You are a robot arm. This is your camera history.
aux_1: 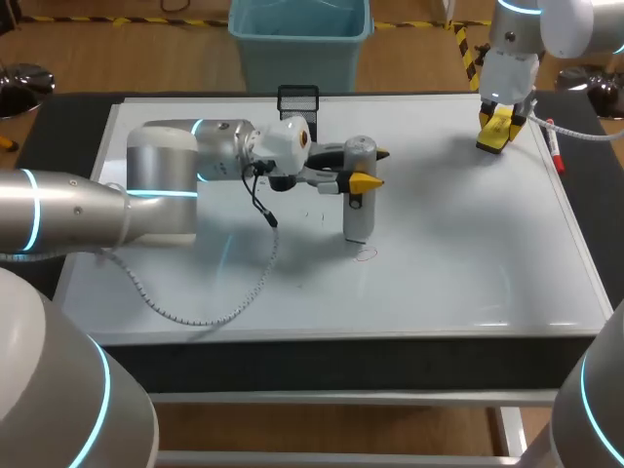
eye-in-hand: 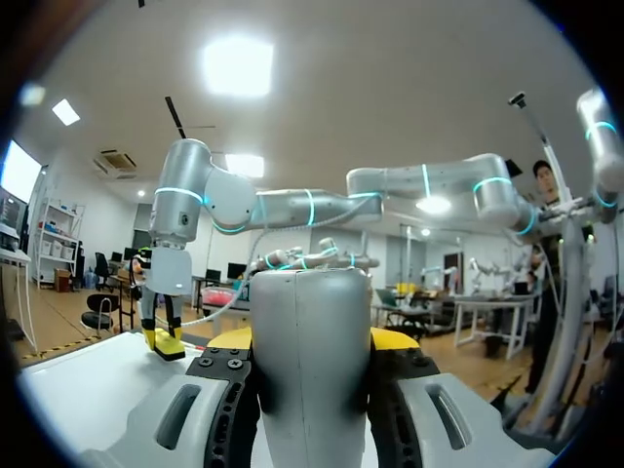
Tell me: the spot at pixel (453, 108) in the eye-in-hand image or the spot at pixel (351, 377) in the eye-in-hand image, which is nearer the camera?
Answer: The spot at pixel (351, 377) in the eye-in-hand image
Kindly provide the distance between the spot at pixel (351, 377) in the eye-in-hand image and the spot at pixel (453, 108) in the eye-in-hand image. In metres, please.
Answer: 2.40 m
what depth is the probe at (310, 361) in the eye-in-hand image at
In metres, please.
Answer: 0.07 m
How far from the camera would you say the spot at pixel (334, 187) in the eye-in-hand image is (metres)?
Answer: 3.62 m
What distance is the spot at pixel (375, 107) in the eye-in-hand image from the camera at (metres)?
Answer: 1.72 m
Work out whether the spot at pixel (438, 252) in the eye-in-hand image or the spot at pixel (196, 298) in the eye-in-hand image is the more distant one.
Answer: The spot at pixel (438, 252) in the eye-in-hand image
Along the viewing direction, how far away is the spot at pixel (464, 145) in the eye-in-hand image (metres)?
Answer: 1.94 m
